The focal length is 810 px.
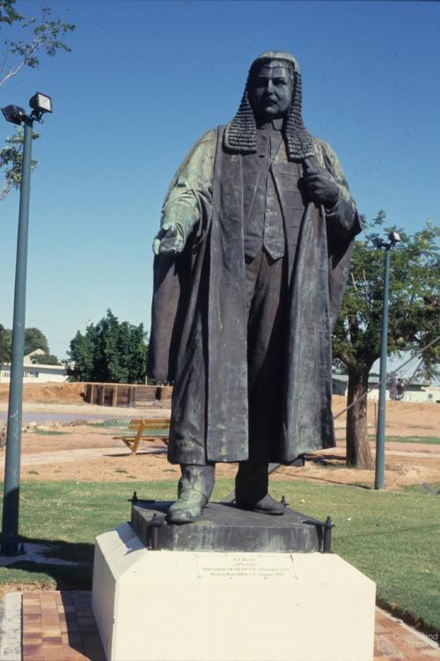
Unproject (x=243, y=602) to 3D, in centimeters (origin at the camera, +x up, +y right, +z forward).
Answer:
(-123, 11, 365)

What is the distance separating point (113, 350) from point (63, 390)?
552 centimetres

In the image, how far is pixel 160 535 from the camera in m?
3.90

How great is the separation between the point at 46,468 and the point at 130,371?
37314mm

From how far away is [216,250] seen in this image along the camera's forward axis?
4.19 m

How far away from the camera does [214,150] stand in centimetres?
443

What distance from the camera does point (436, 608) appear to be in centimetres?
575

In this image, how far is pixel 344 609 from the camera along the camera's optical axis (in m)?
3.75

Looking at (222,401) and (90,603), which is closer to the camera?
(222,401)

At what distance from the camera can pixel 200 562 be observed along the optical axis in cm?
379

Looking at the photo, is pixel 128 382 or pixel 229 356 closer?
pixel 229 356

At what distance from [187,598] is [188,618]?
0.28 feet

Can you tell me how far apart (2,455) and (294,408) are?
15.9 metres

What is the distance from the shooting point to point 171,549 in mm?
3885

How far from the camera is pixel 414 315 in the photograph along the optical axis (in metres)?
17.1

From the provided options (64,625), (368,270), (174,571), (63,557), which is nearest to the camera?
(174,571)

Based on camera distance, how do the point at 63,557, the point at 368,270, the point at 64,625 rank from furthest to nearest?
the point at 368,270 > the point at 63,557 > the point at 64,625

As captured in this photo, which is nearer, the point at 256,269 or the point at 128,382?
the point at 256,269

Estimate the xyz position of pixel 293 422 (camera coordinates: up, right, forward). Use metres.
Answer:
(-0.48, 0.38, 4.20)

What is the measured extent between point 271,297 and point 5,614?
92.7 inches

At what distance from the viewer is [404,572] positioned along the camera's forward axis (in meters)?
7.29

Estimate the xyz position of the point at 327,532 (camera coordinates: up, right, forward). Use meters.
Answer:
(-1.03, 0.55, 4.12)

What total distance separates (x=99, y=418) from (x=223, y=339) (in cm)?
3135
